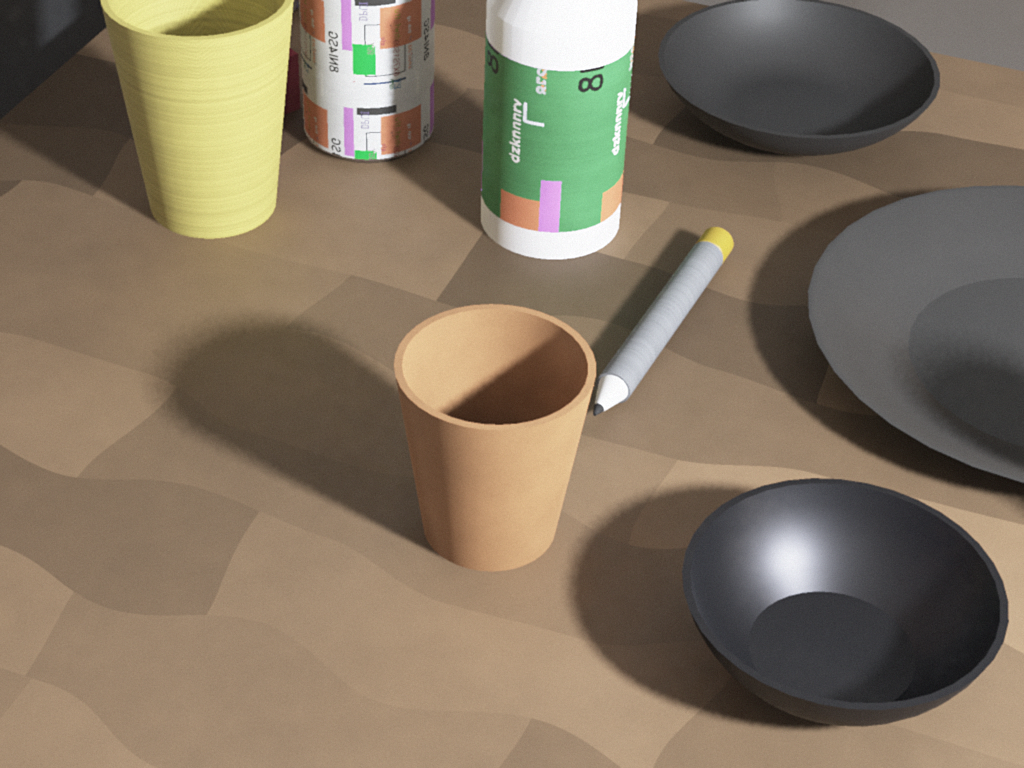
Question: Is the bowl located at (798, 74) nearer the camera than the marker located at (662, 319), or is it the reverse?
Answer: the marker

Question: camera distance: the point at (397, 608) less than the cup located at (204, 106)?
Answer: yep

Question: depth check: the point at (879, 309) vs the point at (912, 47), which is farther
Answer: the point at (912, 47)

